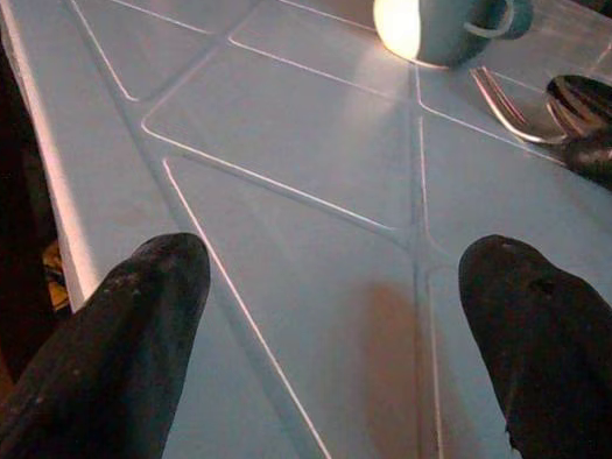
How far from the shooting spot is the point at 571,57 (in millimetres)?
401

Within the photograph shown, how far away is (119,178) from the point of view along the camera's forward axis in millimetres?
141

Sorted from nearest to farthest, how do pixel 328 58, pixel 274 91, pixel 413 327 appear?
pixel 413 327 → pixel 274 91 → pixel 328 58

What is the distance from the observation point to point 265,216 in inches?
5.70

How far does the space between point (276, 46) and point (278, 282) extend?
166 millimetres

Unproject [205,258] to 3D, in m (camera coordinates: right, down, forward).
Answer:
(-0.022, 0.006, 0.103)

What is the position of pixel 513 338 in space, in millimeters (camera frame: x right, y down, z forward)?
(35, 18, 78)

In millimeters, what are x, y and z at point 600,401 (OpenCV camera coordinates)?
(37, 22, 59)

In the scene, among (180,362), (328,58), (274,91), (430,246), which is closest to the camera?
(180,362)

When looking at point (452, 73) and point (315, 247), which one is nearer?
point (315, 247)

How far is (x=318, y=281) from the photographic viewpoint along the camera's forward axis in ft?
0.425

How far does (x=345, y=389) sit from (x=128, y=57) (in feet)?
0.548

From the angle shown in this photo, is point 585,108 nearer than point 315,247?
No

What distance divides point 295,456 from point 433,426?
0.032 meters

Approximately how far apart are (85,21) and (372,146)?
0.146m

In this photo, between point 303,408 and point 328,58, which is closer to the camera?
point 303,408

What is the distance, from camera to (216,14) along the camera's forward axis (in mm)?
264

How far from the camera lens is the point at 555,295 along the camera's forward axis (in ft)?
0.236

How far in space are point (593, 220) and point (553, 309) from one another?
146mm

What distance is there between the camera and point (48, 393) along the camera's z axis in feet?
0.182

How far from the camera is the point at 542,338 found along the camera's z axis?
2.77 inches

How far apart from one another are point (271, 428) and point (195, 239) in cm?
4.2

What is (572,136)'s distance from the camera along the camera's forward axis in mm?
225
